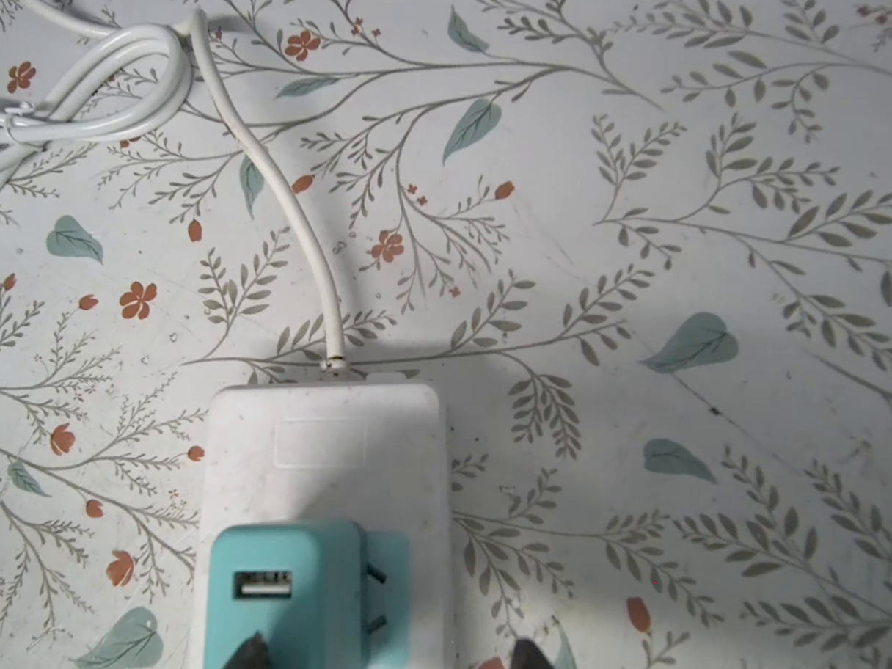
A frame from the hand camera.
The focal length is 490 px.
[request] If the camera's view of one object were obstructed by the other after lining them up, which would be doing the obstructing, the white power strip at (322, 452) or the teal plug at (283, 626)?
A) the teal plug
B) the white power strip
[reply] A
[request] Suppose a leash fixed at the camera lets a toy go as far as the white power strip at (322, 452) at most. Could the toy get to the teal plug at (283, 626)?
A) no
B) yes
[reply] B
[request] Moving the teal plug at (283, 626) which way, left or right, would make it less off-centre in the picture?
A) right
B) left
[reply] A
